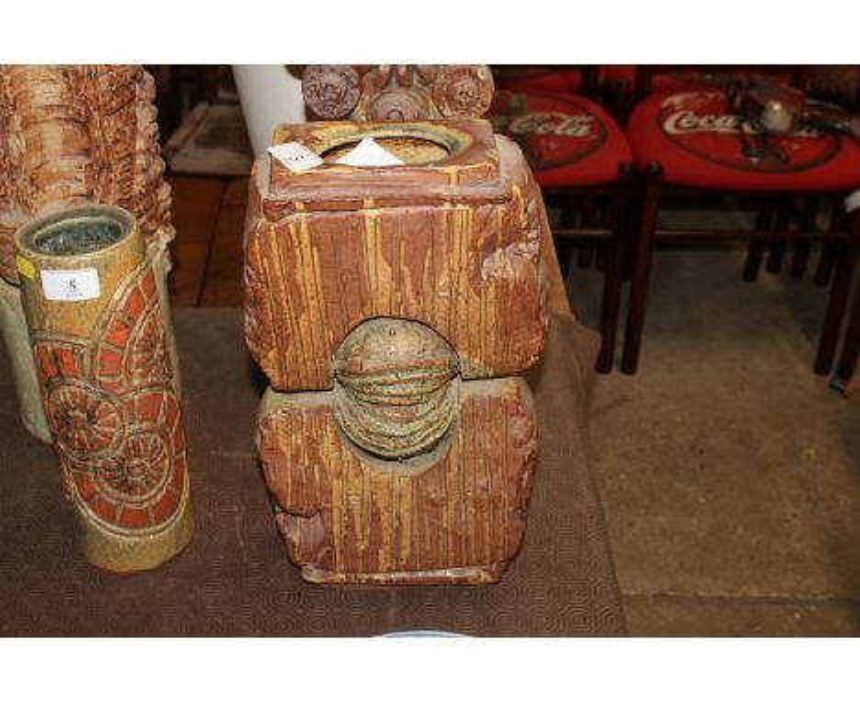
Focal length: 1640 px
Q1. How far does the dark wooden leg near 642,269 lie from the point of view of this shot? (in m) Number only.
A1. 2.661

